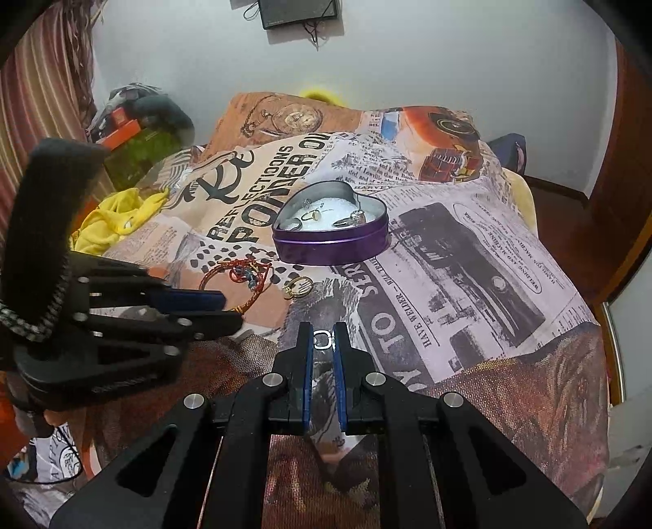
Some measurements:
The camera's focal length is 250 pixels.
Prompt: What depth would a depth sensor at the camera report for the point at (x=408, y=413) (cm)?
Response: ~6.1 centimeters.

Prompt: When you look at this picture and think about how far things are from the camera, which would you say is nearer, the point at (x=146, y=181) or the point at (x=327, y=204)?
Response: The point at (x=327, y=204).

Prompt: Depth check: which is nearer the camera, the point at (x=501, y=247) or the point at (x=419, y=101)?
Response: The point at (x=501, y=247).

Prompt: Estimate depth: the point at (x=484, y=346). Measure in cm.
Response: ~13.0 centimeters.

